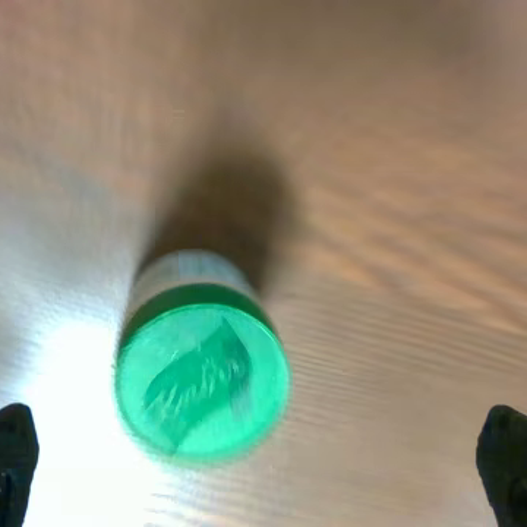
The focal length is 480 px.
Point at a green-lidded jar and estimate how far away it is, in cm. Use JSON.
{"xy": [201, 365], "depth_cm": 16.4}
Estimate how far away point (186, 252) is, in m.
0.233
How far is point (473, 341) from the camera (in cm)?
27.9
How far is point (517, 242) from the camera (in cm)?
26.6
